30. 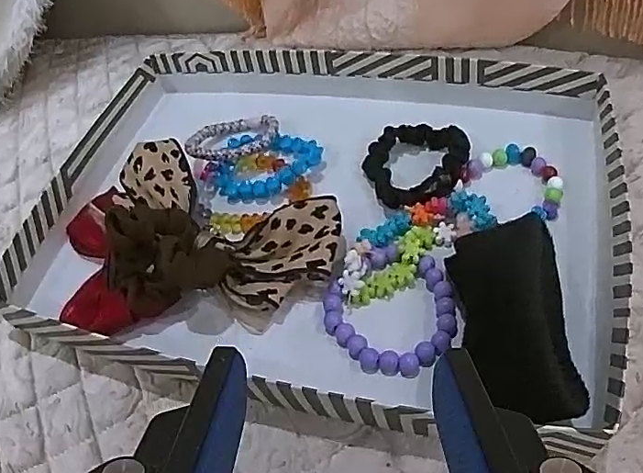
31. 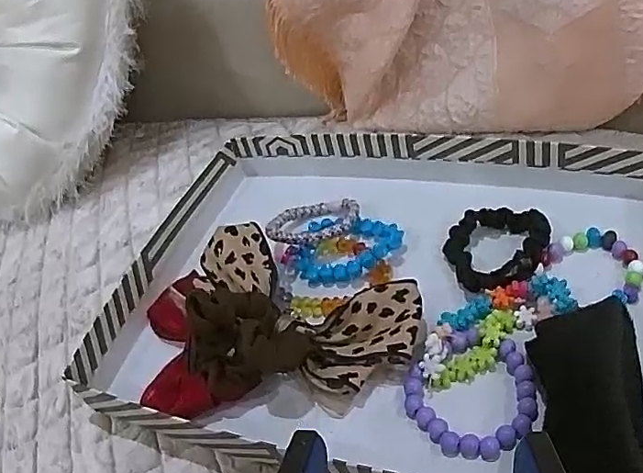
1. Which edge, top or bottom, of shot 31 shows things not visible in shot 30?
top
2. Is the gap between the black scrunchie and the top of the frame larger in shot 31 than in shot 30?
yes
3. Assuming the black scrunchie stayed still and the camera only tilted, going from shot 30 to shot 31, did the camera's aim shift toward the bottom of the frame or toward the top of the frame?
toward the top of the frame
